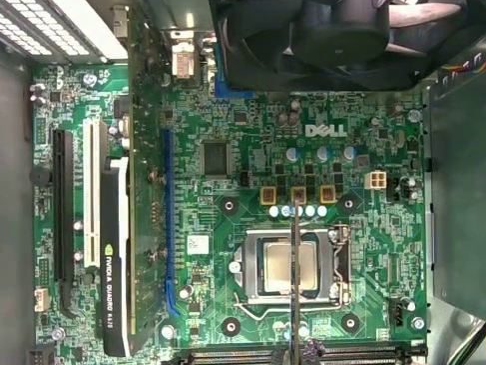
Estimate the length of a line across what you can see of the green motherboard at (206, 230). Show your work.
True size: about 24.2 cm
Endpoints: (35, 232), (424, 228)
Size in pixels = sqrt((424 - 35)^2 + (232 - 228)^2) = 389 px
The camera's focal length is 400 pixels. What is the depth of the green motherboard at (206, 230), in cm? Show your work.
Distance = focal length * true size / size in pixels = 400 * 24.2 / 389 = 24.9 cm
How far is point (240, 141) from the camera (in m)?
0.248
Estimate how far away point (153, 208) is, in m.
0.203
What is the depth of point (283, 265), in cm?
24.3
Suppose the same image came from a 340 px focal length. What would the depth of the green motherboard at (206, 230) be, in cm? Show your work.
Distance = focal length * true size / size in pixels = 340 * 24.2 / 389 = 21.2 cm
